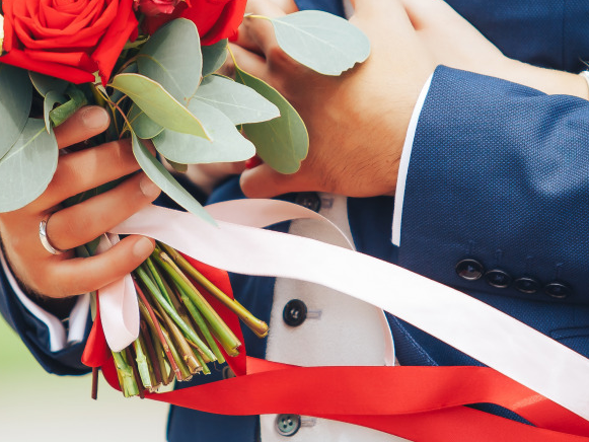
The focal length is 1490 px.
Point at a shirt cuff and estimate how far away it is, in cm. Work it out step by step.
Location: (406, 168)
Opposite edges: (392, 244), (428, 77)
Span in the image = √((428 - 392)² + (244 - 77)²) = 171 px
Physical span ≈ 9.6 cm
Distance from the camera = focal length · physical span / span in the image = 1490 · 9.6 / 171 = 83.6 cm
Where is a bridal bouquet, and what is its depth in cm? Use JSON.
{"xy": [56, 21], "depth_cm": 73.4}
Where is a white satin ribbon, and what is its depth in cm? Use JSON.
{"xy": [392, 298], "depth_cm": 84.0}
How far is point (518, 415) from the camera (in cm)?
84.8
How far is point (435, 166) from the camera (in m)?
0.84
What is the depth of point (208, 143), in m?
0.78
